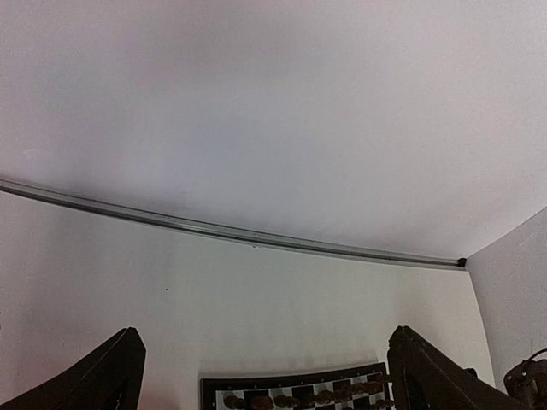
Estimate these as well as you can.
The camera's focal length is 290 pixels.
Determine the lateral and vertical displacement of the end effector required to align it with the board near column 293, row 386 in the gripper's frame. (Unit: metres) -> 0.035 metres to the right / 0.254 metres down.
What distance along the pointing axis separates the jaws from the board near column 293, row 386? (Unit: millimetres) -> 120 millimetres.
